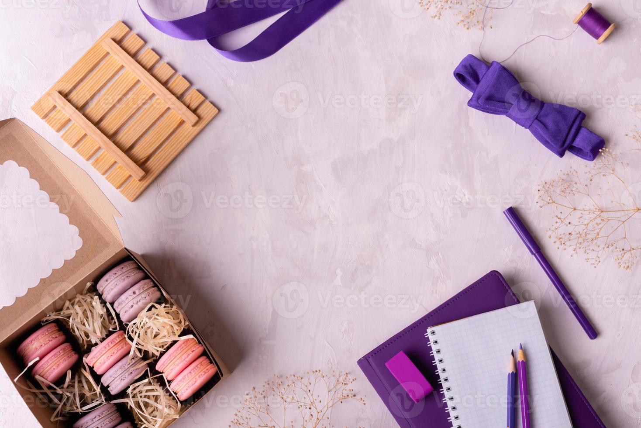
Measured from the camera, the wooden pallet coaster is 25.8 inches away.
The actual distance between the purple bow tie at (527, 109) and the wooden pallet coaster at (125, 111) is close to 15.5 inches.
Looking through the camera, the pink eraser is about 24.0 inches away.
